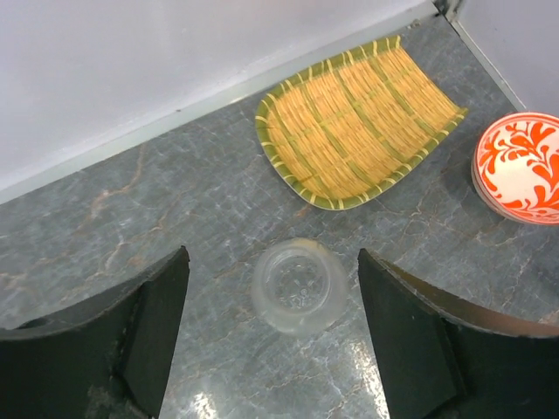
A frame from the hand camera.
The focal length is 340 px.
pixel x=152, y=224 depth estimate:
39 centimetres
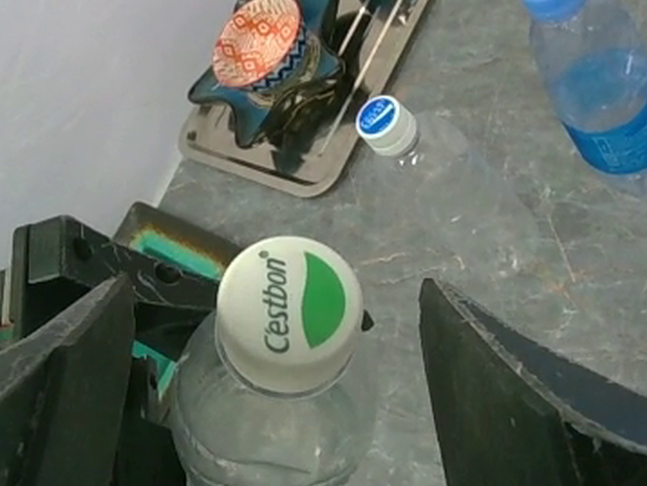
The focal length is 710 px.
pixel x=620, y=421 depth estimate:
8 centimetres
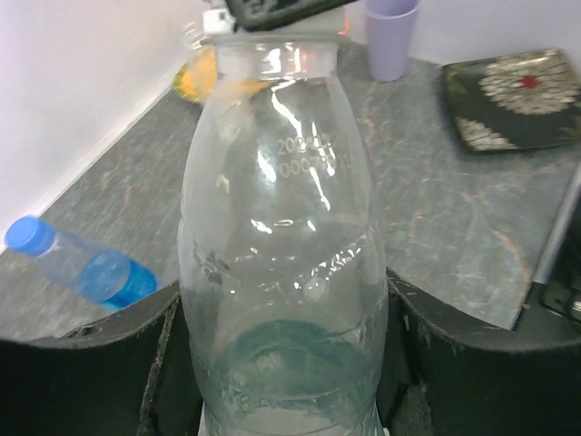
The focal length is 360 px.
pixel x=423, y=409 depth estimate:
8 centimetres
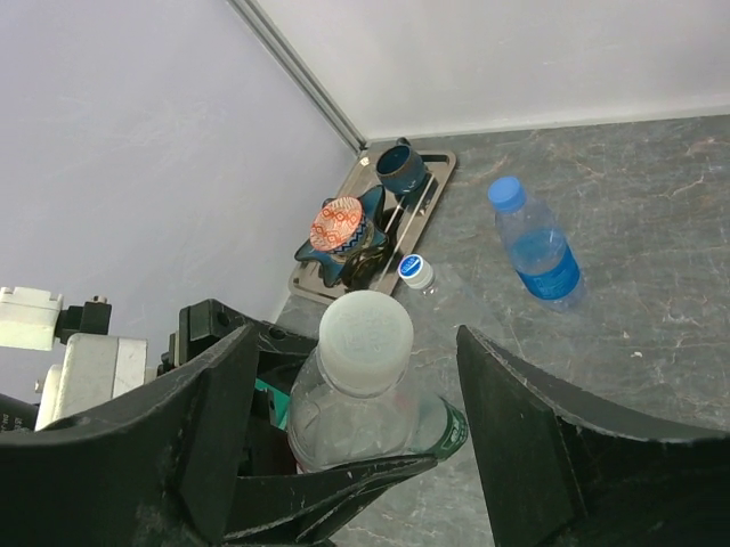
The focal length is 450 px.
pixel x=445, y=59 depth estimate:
74 centimetres
